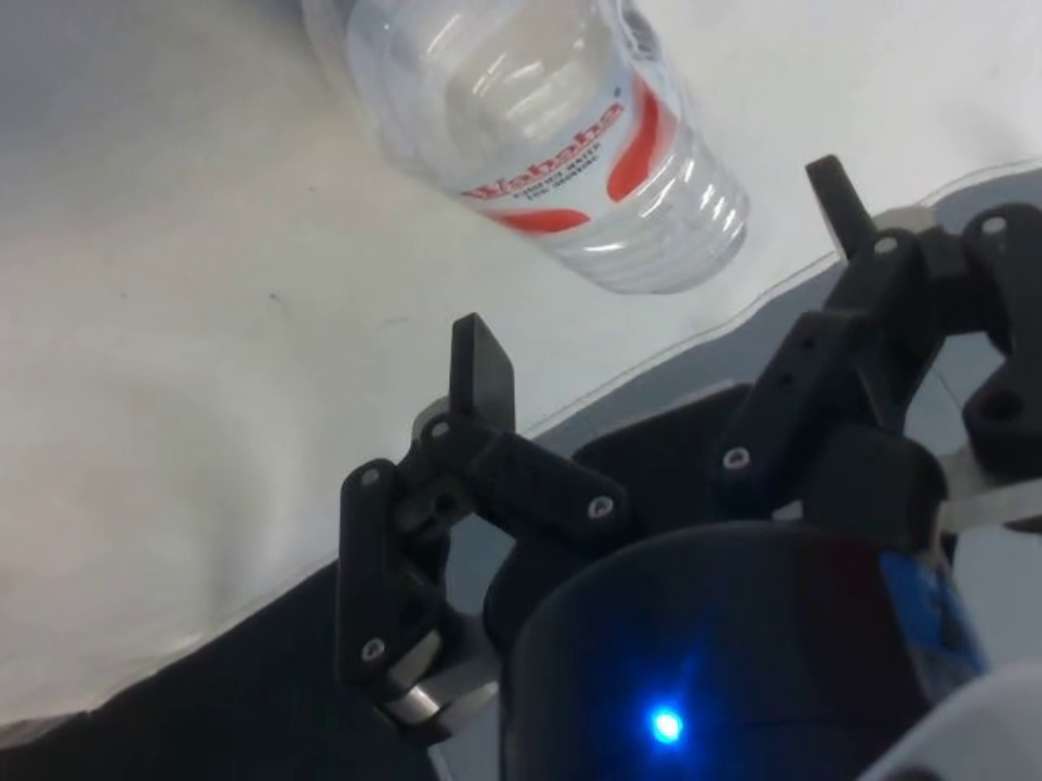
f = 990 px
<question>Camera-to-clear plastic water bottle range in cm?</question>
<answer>21.1 centimetres</answer>
